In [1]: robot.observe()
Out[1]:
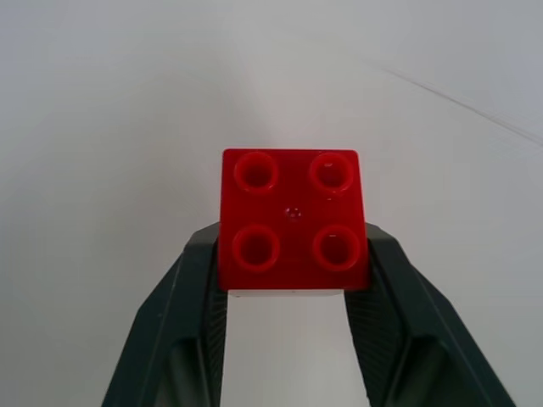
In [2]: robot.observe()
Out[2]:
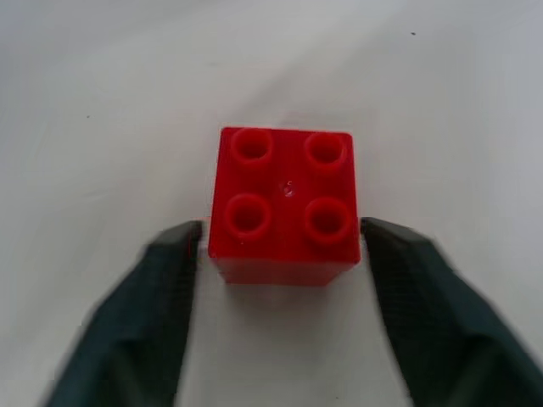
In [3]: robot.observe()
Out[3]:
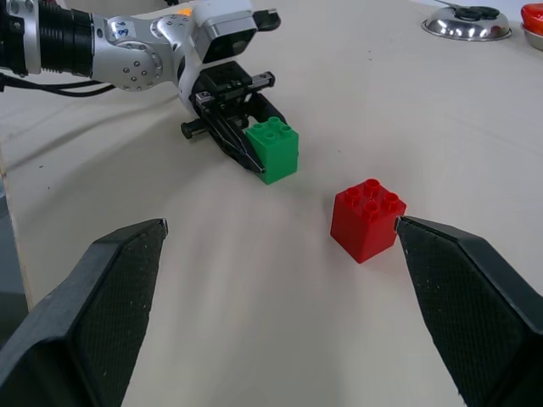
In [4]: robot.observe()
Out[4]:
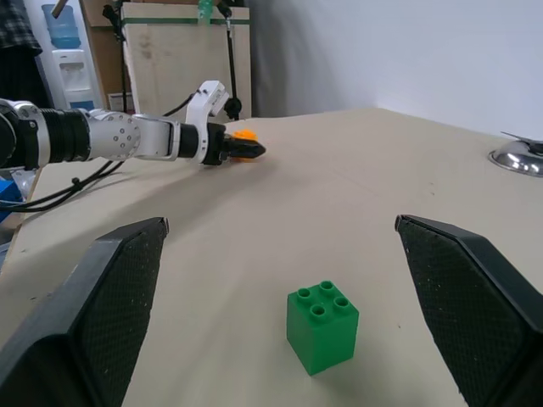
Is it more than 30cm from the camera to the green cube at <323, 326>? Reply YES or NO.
NO
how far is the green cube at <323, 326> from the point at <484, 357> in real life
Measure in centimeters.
roughly 11.7cm
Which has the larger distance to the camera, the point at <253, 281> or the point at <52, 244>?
The point at <52, 244>, it's more distant.
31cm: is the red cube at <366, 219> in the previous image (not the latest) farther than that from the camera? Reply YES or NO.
NO
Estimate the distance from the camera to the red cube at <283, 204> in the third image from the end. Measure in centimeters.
Roughly 8.2cm.
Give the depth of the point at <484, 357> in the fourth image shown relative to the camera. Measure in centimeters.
Approximately 6.4cm.
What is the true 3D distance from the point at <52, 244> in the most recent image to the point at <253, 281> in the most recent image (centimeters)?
Approximately 20.8cm.
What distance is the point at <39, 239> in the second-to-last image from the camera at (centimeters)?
About 24.3cm.
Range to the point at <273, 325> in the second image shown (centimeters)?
Looks like 9.6cm.
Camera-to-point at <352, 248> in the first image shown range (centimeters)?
Close to 7.1cm.
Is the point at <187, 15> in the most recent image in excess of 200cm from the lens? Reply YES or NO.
NO
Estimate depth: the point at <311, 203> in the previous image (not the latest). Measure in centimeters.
I'd say 25.8cm.
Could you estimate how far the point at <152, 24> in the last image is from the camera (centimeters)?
Roughly 102.1cm from the viewpoint.
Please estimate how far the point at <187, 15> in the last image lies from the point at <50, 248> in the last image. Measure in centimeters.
Just about 98.1cm.
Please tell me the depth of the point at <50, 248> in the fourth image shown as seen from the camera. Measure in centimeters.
Its depth is about 31.8cm.
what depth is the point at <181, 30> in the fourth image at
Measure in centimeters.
107.6cm from the camera.
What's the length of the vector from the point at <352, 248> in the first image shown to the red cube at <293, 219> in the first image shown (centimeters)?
~1.4cm
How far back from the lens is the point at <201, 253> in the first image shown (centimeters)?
That's 7.3cm.
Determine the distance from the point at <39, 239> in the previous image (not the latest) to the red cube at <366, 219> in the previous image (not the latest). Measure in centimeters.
Around 23.0cm, point to point.
